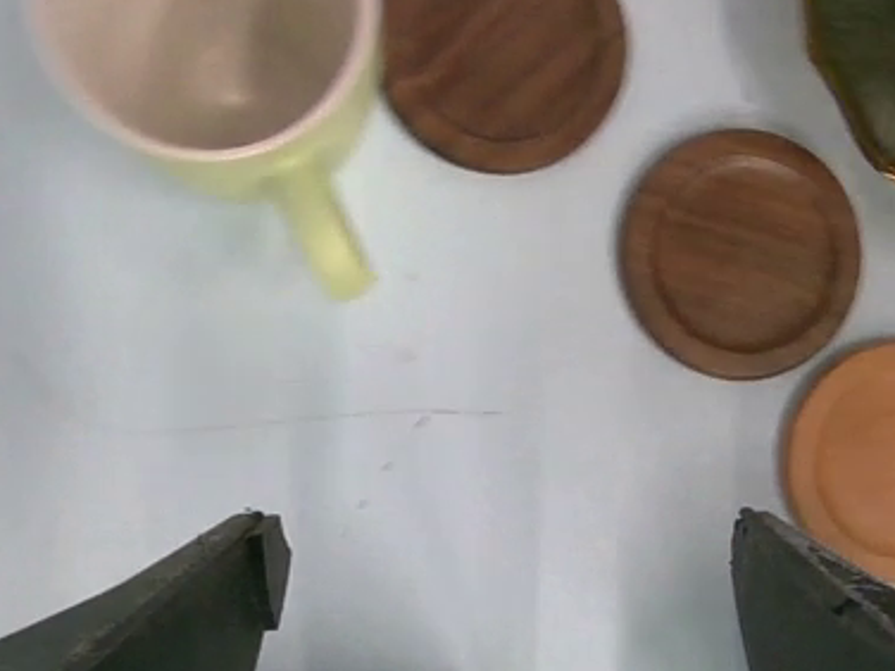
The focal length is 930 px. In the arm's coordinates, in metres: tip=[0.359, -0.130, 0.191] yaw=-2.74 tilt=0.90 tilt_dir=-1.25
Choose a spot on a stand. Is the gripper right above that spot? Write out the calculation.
Stand: pixel (872, 22)
Where the gripper would land: (450, 490)
Error right in the image ≈ 0.145 m
Error up in the image ≈ 0.163 m
Image right, in the arm's axes = (cos(yaw), sin(yaw)) = (cos(-2.74), sin(-2.74)) = (-0.920, -0.391)
Image up, in the arm's axes = (-sin(yaw), cos(yaw)) = (0.391, -0.920)
Move = error right * image right + error up * image up = 0.145 * (-0.920, -0.391) + 0.163 * (0.391, -0.920) = (-0.070, -0.207) m
Goal = tip + move = (0.359, -0.130) + (-0.070, -0.207) = (0.289, -0.337) m
Length of the move = sqrt((-0.070)^2 + (-0.207)^2) = 0.219 m
Lined up (within 0.02 m)? 0.219 >= 0.02, so no
